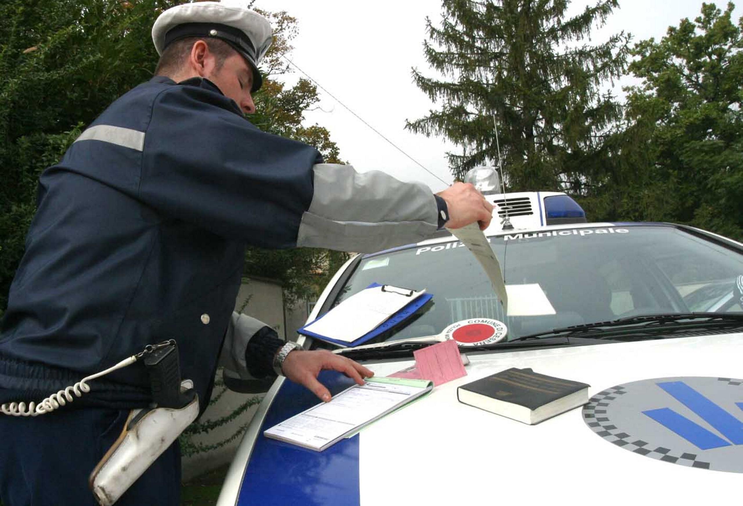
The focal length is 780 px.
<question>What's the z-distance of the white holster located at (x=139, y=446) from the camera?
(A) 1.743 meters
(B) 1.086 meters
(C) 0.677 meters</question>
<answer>(B) 1.086 meters</answer>
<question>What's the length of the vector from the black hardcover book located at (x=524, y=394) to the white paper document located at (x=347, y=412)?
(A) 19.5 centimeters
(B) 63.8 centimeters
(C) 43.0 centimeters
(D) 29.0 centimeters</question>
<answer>(D) 29.0 centimeters</answer>
